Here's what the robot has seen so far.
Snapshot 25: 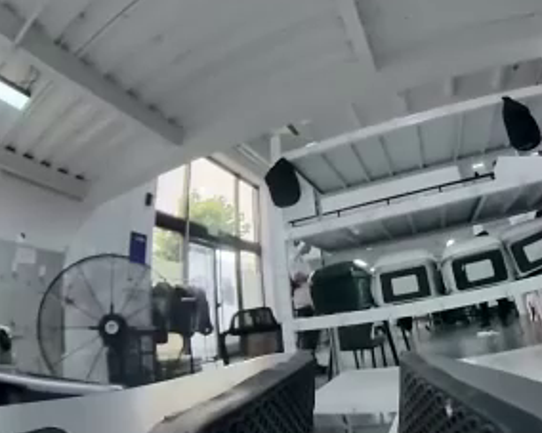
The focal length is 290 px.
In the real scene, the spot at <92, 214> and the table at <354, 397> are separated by 13.8 ft, point to point.
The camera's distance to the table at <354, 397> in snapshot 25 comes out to 3.5 ft.
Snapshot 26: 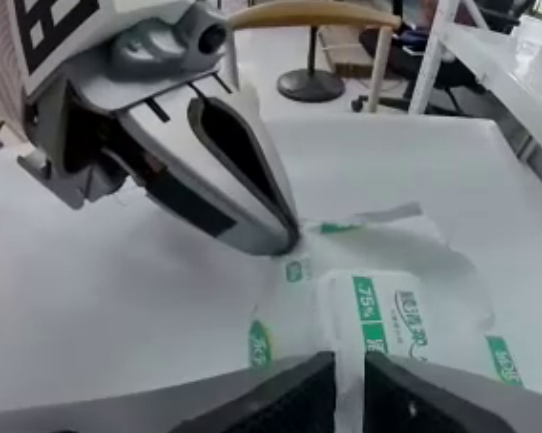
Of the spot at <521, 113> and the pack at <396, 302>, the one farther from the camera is the spot at <521, 113>.
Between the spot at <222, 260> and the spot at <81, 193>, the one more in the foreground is the spot at <81, 193>.
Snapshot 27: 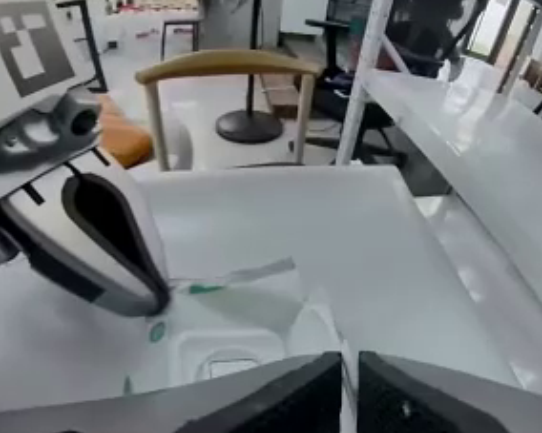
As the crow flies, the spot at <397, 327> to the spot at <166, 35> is 11.4 ft.
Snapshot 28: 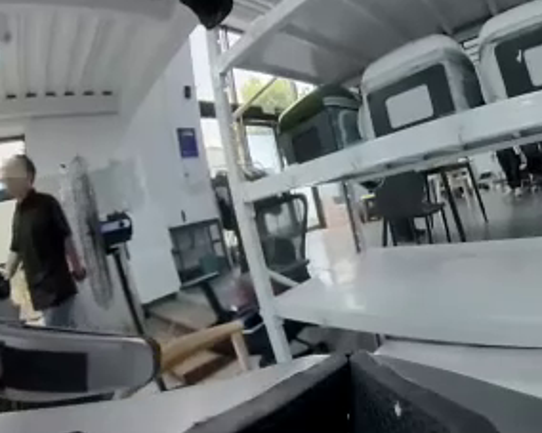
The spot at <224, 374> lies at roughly 5.9 ft from the camera.
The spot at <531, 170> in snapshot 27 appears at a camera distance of 1.3 ft.
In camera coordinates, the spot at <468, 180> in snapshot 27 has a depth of 1.2 ft.
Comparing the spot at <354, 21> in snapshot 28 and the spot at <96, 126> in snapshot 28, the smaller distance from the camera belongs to the spot at <354, 21> in snapshot 28.
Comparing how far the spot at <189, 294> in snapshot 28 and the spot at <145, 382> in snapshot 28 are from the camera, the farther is the spot at <189, 294> in snapshot 28.
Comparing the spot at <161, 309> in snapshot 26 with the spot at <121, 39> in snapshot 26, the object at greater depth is the spot at <161, 309> in snapshot 26.
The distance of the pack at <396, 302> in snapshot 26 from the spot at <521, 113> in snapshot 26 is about 1.6 ft.
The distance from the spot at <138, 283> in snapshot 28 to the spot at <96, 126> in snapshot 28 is 6.9 ft.
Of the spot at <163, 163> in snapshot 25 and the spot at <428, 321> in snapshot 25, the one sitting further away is the spot at <428, 321> in snapshot 25.
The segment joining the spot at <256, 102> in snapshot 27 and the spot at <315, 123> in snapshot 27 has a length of 1.6 ft.
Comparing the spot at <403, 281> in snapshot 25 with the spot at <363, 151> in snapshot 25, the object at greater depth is the spot at <363, 151> in snapshot 25.
